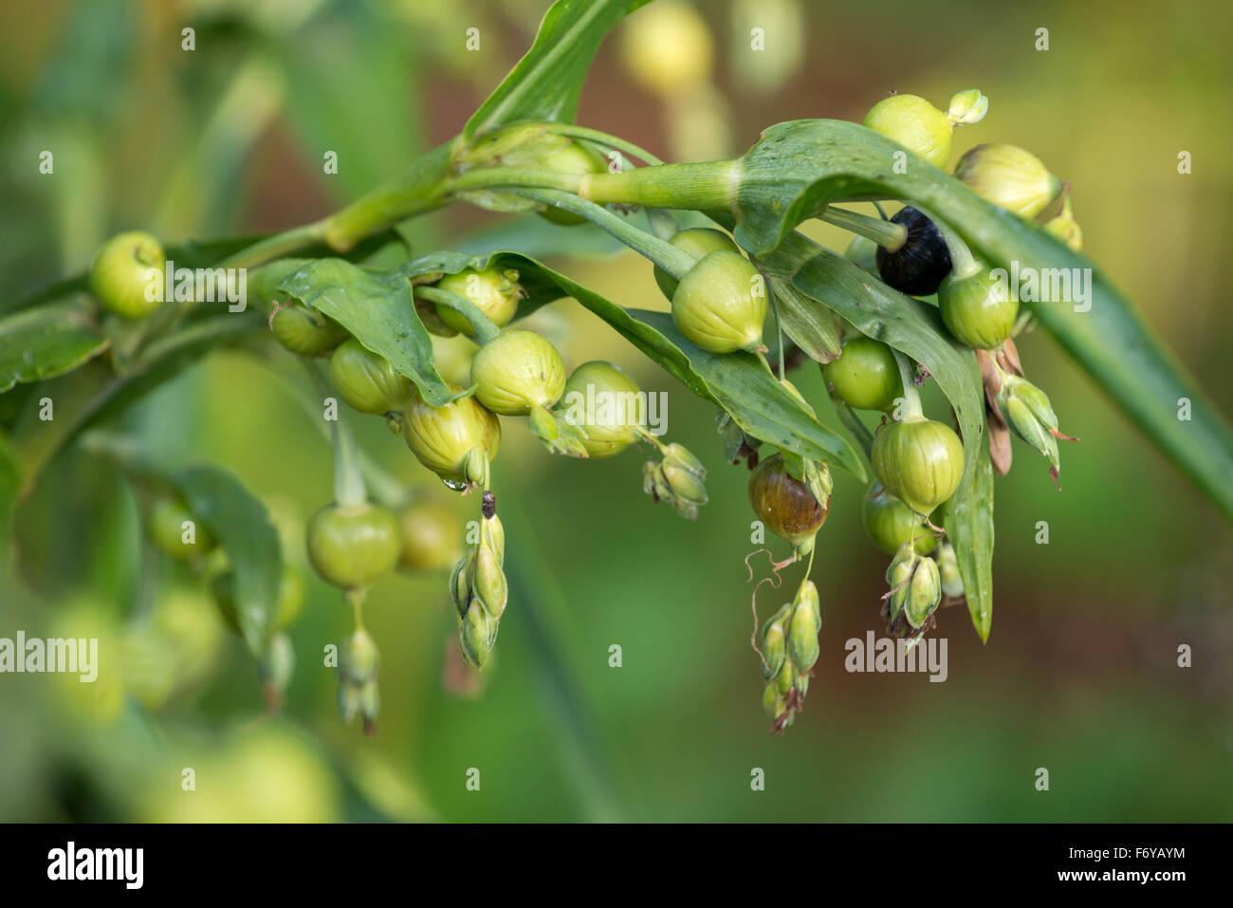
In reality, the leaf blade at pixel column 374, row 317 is 0.3 inches wide.
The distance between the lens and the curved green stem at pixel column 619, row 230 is 5.2 inches.
